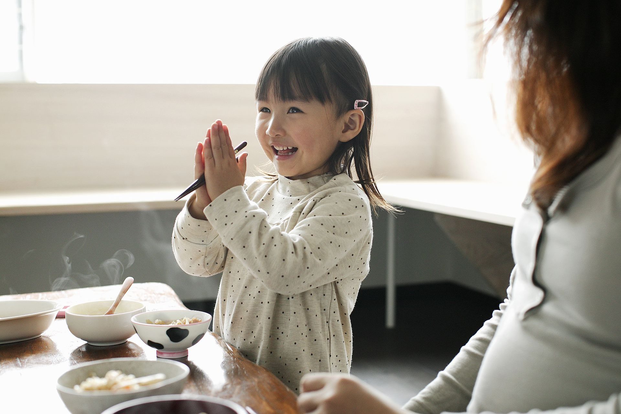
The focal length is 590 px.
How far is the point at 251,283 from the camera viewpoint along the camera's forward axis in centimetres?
114

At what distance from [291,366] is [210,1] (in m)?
2.73

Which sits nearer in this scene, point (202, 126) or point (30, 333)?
point (30, 333)

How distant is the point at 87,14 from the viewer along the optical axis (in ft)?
10.2

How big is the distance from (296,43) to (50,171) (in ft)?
7.42

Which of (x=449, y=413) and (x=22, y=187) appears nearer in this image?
(x=449, y=413)

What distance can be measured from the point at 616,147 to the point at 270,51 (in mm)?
3050

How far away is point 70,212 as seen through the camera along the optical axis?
8.04ft

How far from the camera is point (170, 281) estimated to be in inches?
126

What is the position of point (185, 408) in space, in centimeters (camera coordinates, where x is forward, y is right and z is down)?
(60, -13, 21)

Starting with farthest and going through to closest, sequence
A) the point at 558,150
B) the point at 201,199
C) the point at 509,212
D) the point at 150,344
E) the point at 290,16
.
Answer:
the point at 290,16 > the point at 509,212 > the point at 201,199 > the point at 150,344 > the point at 558,150

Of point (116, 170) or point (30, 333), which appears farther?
point (116, 170)

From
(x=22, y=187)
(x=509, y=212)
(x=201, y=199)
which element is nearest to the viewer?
(x=201, y=199)

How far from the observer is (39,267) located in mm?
2934

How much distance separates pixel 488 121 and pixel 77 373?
10.2 feet

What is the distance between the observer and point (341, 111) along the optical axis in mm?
1194

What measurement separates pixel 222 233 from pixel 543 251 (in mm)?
508

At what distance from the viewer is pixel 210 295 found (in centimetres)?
330

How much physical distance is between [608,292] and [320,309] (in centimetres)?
60

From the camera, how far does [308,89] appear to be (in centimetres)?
114

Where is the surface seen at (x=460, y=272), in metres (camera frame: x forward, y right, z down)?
(3.86, 0.98, 0.43)

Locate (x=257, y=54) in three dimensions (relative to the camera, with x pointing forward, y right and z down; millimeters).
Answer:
(3461, -310, -895)

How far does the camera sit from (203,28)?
11.0ft
